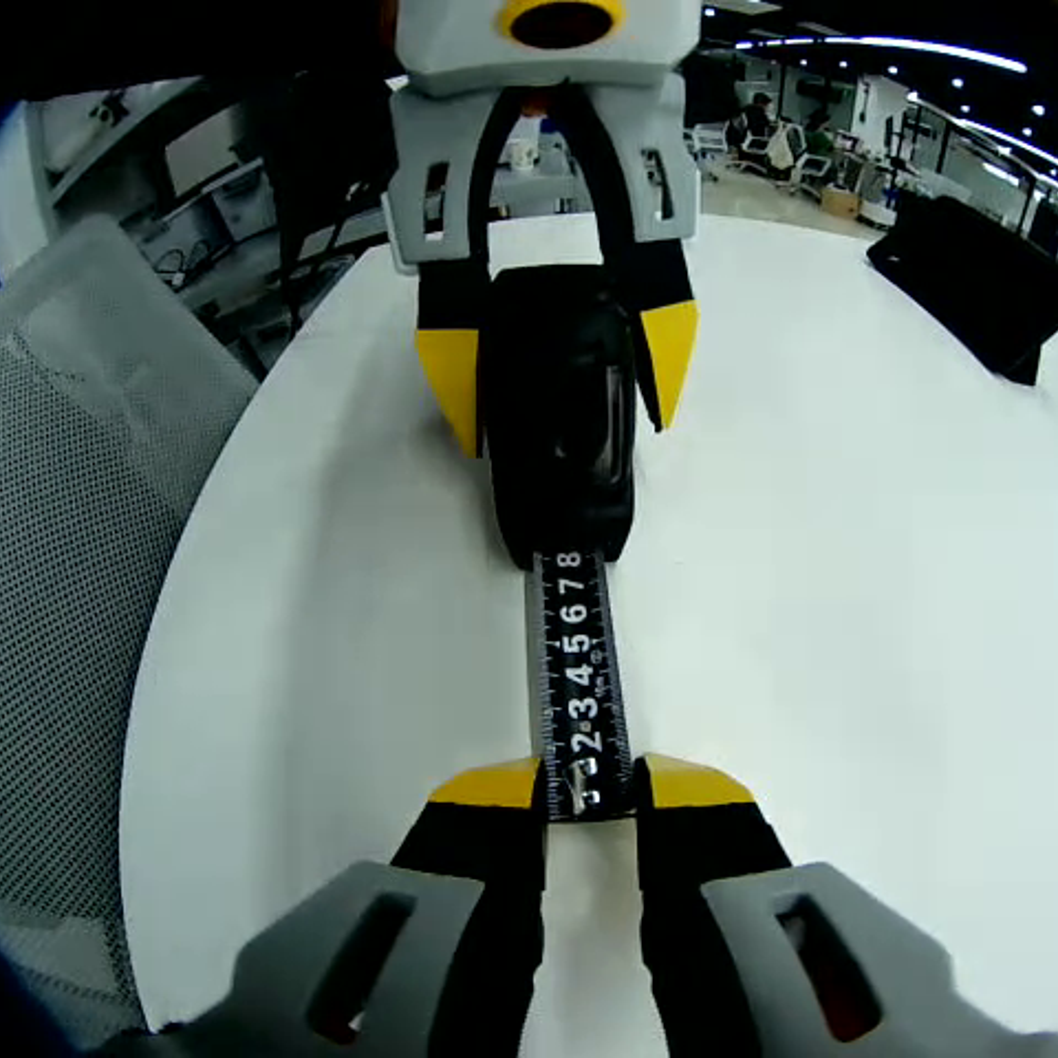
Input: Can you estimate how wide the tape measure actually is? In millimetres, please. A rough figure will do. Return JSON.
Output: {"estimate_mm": 23}
